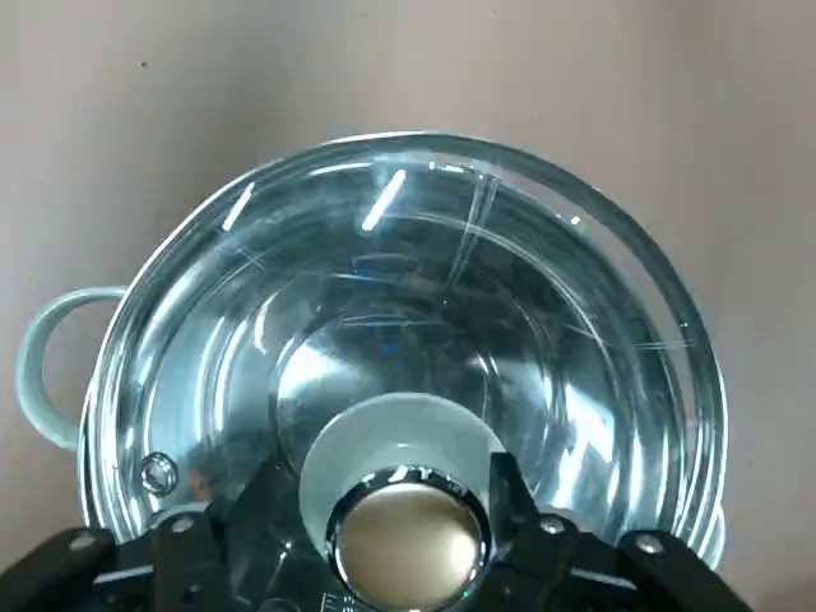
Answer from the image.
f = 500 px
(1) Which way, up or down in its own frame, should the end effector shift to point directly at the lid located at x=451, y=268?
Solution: up
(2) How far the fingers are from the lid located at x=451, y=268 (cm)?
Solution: about 8.8 cm
